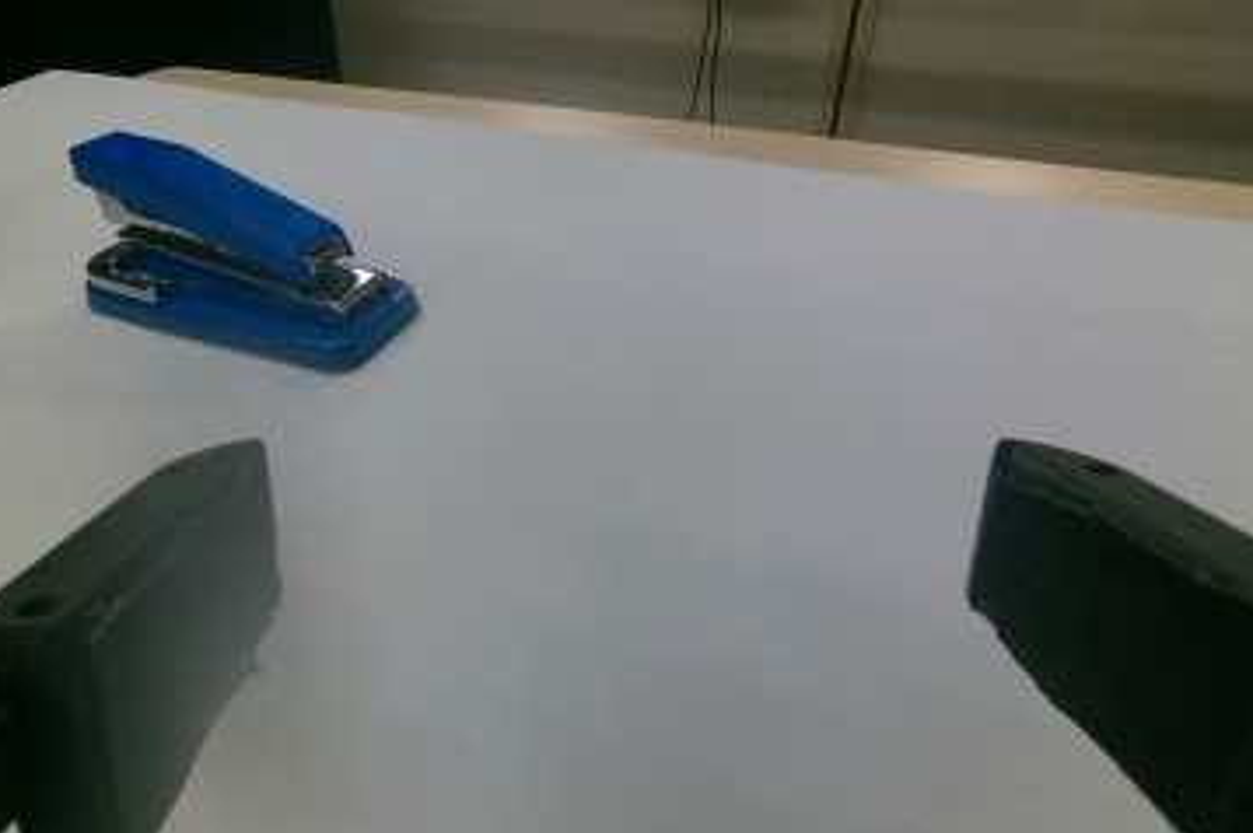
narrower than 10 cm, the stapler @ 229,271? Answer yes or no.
Yes.
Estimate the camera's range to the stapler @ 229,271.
27.0 cm.
